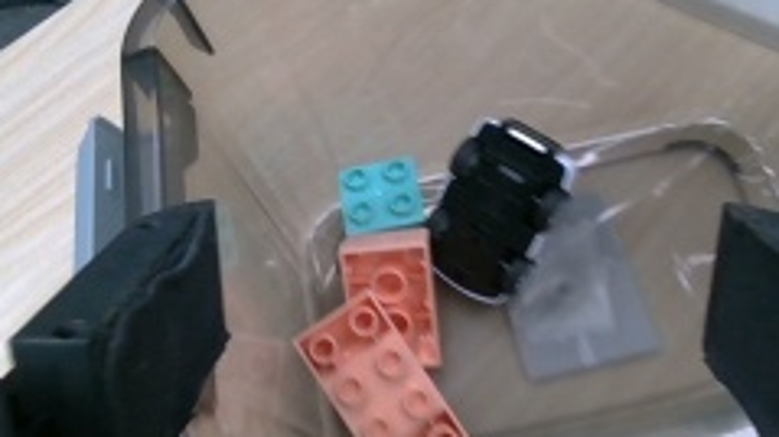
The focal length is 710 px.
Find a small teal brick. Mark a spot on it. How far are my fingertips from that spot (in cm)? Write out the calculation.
Where the fingertips would meet: pixel (463, 258), depth: about 11.4 cm
Small teal brick: pixel (386, 197), depth: about 27.9 cm
Forward = object depth - fingertip depth = 27.9 - 11.4 = 16.5 cm
Right of the fingertips: about -1.6 cm
Down from the fingertips: about -1.3 cm
Total distance = sqrt(forward^2 + right^2 + down^2) = sqrt(16.5^2 + (-1.6)^2 + (-1.3)^2) = 16.6 cm
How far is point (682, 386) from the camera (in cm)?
25.7
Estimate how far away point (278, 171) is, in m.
0.28
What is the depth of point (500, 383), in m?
0.27
